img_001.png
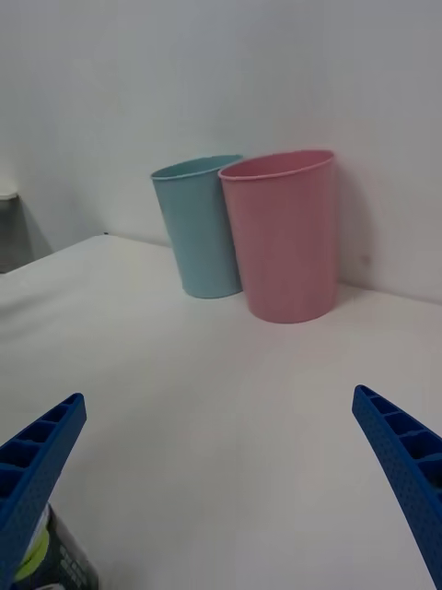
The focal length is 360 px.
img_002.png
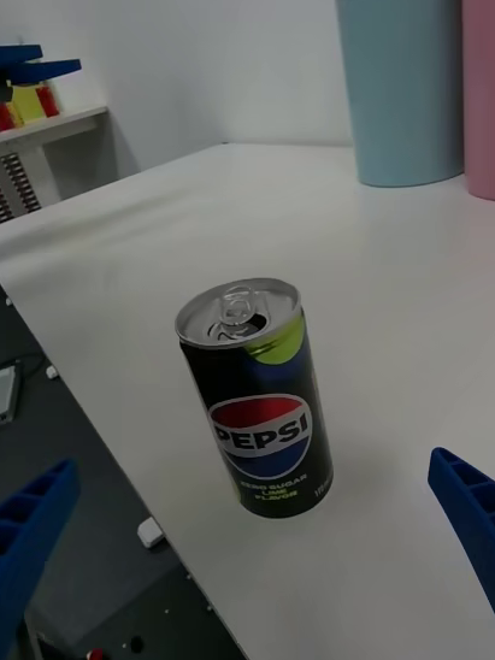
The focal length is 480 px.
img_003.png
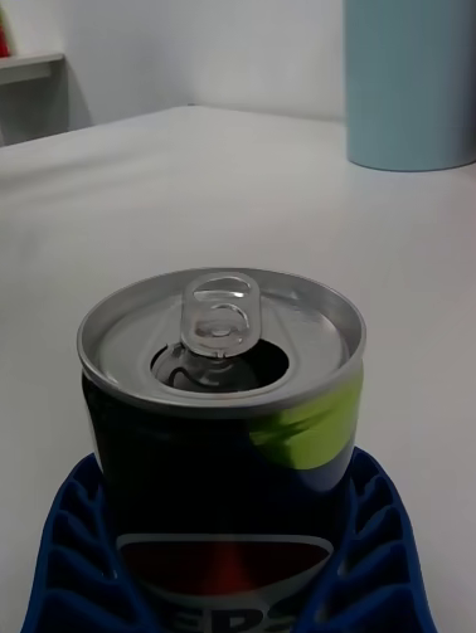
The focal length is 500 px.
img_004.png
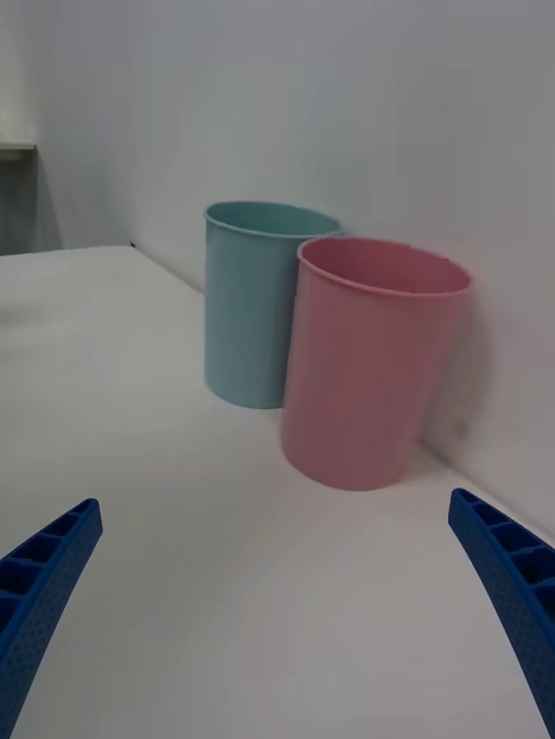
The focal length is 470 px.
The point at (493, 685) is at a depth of 330 millimeters.
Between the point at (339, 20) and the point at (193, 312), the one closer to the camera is the point at (339, 20).
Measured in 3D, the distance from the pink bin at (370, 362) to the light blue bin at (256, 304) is 163 millimeters.
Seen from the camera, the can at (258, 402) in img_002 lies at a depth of 184 millimeters.
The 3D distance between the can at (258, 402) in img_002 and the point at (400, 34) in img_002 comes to 488 millimeters.
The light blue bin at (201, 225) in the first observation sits 587 millimeters from the camera.
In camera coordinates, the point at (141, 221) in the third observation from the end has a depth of 720 millimeters.
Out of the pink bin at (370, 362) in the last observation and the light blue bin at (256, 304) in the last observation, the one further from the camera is the light blue bin.
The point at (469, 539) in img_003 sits 168 millimeters from the camera.
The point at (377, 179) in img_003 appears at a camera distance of 493 millimeters.
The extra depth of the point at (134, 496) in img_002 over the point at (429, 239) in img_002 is 744 millimeters.
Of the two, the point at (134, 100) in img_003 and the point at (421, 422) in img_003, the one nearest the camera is the point at (421, 422) in img_003.
